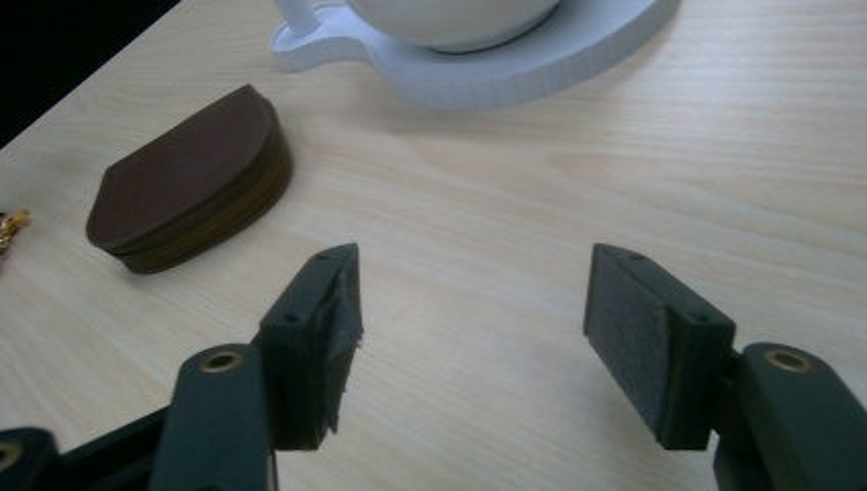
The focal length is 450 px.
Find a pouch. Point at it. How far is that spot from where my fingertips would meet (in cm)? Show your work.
Where the fingertips would meet: at (467, 271), depth ≈ 11.2 cm
Pouch: at (189, 179), depth ≈ 21.2 cm
Forward = object depth − fingertip depth = 21.2 − 11.2 = 10.0 cm
Right of the fingertips ≈ -12.6 cm
Down from the fingertips ≈ -3.8 cm
Total distance = √(forward² + right² + down²) = √(10.0² + (-12.6)² + (-3.8)²) = 16.5 cm
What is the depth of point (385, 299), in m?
0.166
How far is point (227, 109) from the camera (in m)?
0.240
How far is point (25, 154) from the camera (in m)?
0.392
